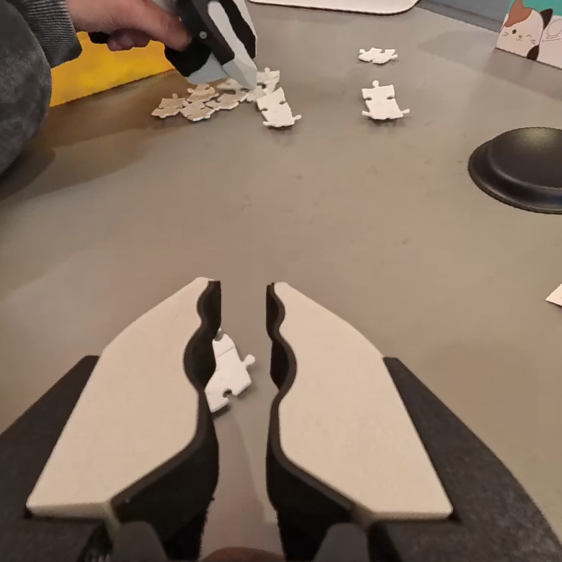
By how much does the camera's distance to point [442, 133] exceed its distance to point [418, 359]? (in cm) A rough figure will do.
Approx. 14 centimeters
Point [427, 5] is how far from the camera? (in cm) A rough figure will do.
Approx. 53 centimeters
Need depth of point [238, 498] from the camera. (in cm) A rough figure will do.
Approx. 17 centimeters
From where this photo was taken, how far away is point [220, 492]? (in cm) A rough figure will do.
Approx. 17 centimeters
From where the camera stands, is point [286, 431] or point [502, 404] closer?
Point [286, 431]
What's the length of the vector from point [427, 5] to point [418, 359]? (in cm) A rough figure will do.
Approx. 49 centimeters
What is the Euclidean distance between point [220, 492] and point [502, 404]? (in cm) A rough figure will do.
Approx. 14 centimeters
